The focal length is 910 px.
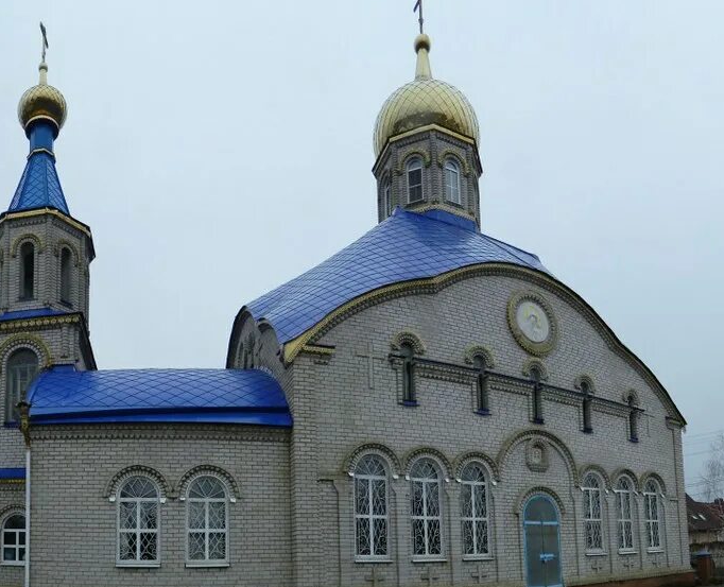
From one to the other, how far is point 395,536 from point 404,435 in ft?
5.49

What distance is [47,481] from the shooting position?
13.4 metres

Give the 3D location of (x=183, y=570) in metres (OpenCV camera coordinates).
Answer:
(-2.63, 4.08, 13.24)

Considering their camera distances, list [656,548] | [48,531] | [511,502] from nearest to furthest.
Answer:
1. [48,531]
2. [511,502]
3. [656,548]

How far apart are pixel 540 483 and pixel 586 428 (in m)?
2.21

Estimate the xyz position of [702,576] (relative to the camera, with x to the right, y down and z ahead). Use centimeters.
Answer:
(832, 694, 2213)

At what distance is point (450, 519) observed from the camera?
612 inches

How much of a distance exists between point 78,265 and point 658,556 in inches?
559

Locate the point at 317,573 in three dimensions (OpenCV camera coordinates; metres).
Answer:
(-0.67, 4.25, 13.67)

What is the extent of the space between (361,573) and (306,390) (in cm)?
304

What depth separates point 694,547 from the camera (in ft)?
94.3

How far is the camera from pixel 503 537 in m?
16.3

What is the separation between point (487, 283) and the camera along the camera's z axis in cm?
1770

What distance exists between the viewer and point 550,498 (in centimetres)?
1761

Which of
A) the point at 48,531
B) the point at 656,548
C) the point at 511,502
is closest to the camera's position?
the point at 48,531

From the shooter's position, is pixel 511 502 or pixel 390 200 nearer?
pixel 511 502

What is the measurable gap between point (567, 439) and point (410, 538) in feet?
16.0

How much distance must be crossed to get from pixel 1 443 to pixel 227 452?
6.14 meters

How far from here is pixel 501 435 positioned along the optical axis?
16.9m

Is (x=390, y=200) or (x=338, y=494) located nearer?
(x=338, y=494)

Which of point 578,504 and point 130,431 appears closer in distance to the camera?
point 130,431

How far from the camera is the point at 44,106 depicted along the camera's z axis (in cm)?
1994

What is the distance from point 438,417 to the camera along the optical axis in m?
15.9
